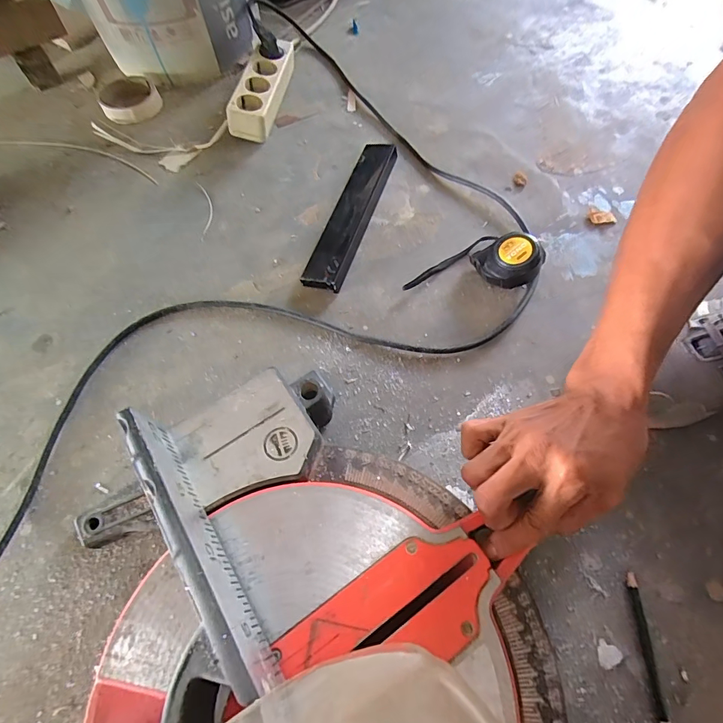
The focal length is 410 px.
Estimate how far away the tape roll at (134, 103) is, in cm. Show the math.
Opposite edges: (97, 100), (162, 100)
Physical size ≈ 10.7 cm
Size in pixels = 162 - 97 = 65 px
Depth = focal length × physical size / size in pixels = 410 × 10.7 / 65 = 67.5 cm
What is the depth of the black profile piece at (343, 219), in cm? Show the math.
Opposite edges: (383, 143), (318, 288)
Physical size ≈ 20.7 cm
Size in pixels = √((383 - 318)² + (288 - 143)²) = 159 px
Depth = focal length × physical size / size in pixels = 410 × 20.7 / 159 = 53.4 cm
